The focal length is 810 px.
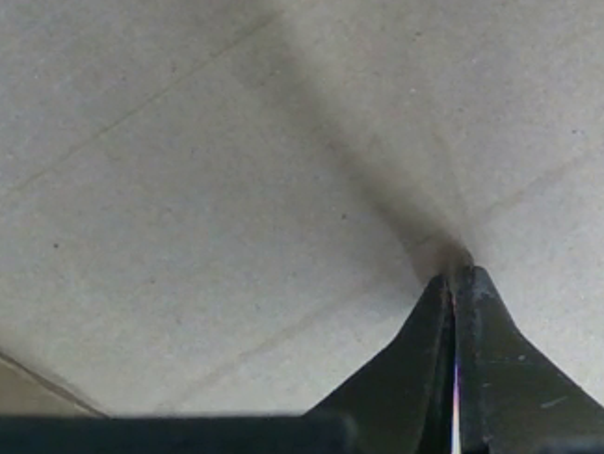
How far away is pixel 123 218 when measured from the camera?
13.4cm

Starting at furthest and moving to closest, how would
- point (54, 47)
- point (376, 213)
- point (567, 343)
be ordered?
point (567, 343) > point (376, 213) > point (54, 47)

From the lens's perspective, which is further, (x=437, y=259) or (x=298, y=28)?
(x=437, y=259)

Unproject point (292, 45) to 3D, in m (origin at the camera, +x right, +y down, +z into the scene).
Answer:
(-0.001, -0.026, 0.117)

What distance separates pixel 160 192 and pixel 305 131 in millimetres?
25

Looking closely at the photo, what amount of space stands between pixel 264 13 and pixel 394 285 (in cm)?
5.7

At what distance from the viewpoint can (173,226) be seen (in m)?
0.136

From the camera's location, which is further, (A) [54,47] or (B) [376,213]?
(B) [376,213]

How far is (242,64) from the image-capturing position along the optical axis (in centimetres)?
11.9

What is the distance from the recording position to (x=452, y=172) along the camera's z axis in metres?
0.133

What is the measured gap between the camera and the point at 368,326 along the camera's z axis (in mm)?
153

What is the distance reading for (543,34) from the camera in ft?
0.387

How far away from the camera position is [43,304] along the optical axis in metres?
0.144

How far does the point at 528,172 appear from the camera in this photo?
0.439 feet

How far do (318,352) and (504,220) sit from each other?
0.144ft

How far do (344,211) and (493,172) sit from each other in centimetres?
2.6

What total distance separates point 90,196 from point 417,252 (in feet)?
0.179

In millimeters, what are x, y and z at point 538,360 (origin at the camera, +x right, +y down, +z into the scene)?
(30, 17, 100)

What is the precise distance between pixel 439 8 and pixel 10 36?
0.191 feet

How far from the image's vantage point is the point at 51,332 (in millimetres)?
148

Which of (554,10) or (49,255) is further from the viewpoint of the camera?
(49,255)

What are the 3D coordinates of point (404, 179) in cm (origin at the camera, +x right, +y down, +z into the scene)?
(1.7, -0.8, 13.3)

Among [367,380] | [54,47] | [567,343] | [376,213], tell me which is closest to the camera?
[367,380]
